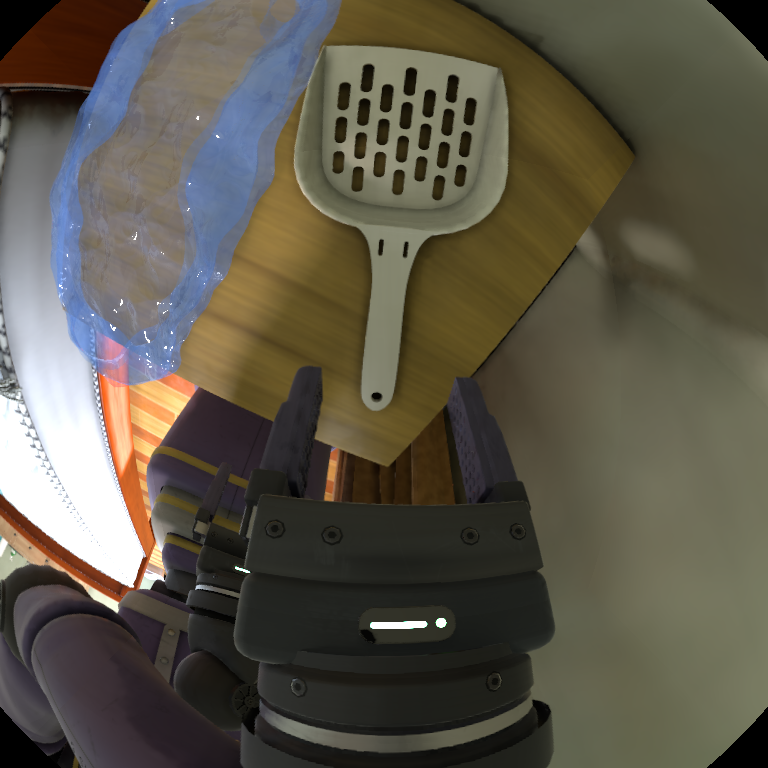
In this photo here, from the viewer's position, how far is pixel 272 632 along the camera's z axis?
1.61 inches

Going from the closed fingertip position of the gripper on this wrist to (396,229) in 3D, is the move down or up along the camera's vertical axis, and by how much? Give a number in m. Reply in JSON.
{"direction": "up", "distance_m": 0.091}

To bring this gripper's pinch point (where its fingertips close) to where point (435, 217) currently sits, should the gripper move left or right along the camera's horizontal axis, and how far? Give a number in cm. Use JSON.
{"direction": "right", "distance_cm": 3.1}

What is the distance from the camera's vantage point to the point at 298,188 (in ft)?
0.540

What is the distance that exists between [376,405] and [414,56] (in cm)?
26.5

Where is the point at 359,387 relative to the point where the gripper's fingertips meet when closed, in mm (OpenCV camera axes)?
(-23, 2, 128)

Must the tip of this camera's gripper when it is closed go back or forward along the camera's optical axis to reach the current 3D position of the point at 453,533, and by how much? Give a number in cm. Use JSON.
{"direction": "back", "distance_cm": 6.8}

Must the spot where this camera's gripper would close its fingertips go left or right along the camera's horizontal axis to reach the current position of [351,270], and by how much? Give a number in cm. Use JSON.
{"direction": "left", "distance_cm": 2.4}

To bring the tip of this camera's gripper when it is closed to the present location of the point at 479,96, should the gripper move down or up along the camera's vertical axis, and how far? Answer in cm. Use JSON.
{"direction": "up", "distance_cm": 17.9}

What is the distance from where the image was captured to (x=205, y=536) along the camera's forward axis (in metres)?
0.182

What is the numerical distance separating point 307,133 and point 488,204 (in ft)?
0.379

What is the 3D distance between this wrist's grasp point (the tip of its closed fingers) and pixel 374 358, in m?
0.095

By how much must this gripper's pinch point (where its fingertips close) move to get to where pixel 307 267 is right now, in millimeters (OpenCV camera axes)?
(-56, -83, 67)

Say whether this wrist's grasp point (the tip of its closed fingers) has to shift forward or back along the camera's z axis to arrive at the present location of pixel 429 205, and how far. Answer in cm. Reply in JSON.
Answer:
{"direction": "forward", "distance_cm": 4.2}

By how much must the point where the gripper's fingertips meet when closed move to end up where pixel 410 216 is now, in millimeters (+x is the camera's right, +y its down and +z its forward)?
(15, -108, 42)

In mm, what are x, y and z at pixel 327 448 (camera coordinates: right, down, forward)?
(-92, 105, 477)

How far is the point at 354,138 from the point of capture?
0.467 ft

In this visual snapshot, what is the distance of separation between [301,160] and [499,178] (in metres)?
0.116

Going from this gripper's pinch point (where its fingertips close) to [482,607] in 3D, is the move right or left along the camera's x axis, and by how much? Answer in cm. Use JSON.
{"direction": "right", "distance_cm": 1.9}

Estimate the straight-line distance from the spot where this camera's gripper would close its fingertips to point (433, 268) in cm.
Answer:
11.3
